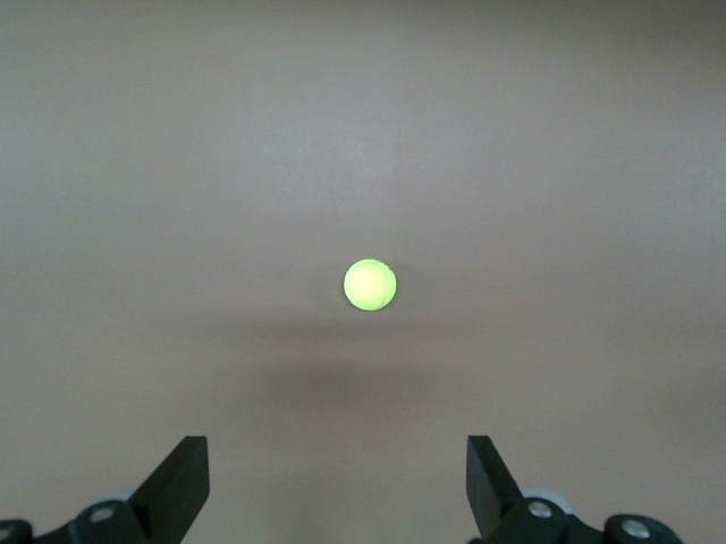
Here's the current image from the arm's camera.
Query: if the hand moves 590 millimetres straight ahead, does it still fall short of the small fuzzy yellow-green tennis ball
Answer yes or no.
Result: no
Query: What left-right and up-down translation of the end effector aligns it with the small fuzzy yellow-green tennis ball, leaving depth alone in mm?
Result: right by 13, up by 20
